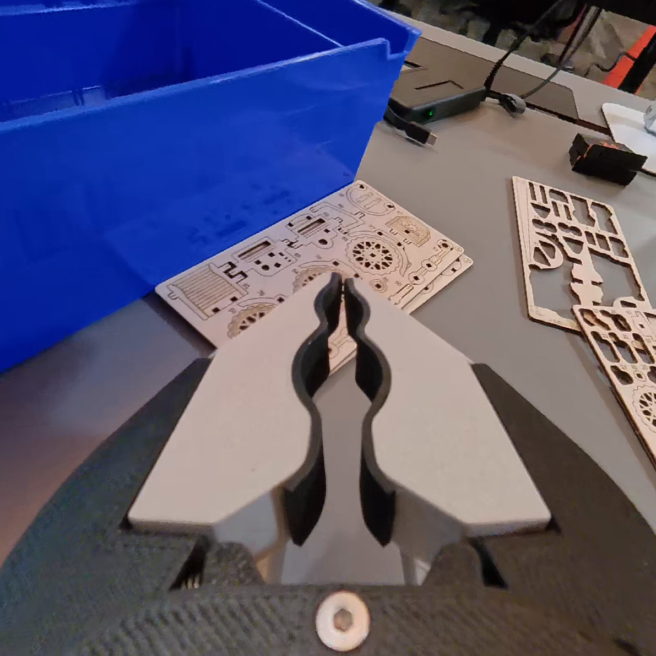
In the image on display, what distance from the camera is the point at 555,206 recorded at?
1.137 feet

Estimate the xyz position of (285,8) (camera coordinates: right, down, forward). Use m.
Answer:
(-0.026, -0.202, 0.278)

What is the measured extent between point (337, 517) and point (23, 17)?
0.332 meters

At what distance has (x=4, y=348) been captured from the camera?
0.569ft

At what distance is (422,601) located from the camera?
52 mm

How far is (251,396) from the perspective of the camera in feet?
0.286

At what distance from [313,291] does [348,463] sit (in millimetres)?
93

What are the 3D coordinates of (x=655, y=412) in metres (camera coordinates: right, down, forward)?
(0.173, 0.044, 0.226)

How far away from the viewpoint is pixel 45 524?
6.7 centimetres

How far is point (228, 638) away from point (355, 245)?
0.759 ft

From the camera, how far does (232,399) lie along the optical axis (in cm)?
8.7

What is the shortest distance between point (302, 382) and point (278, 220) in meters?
0.191

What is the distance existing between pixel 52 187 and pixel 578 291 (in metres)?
0.285

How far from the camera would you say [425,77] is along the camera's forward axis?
16.19 inches

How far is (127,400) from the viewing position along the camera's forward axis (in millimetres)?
186

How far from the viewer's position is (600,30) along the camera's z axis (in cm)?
387.4

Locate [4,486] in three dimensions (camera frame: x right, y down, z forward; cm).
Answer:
(-11.0, 5.4, 15.9)
